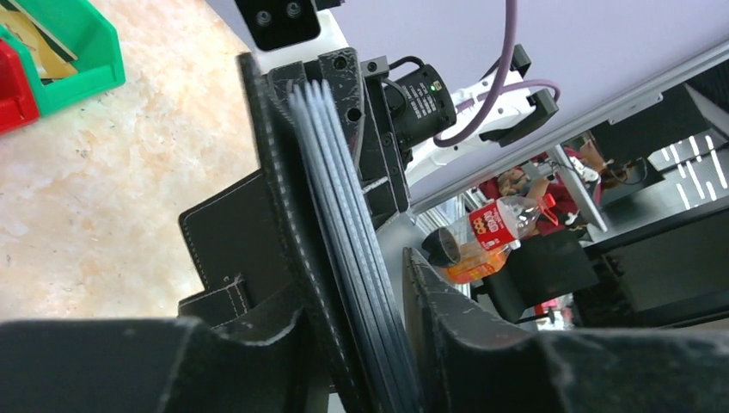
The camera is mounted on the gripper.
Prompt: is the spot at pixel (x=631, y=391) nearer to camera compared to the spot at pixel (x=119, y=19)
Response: yes

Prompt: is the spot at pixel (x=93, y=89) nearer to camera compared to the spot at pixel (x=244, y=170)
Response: yes

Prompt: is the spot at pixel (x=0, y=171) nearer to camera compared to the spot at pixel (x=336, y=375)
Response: no

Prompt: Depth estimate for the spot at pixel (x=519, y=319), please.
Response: 277.6 cm

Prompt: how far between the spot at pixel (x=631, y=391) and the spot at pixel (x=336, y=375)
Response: 6.2 cm

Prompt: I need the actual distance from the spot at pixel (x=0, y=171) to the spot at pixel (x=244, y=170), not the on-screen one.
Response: 29.7 cm

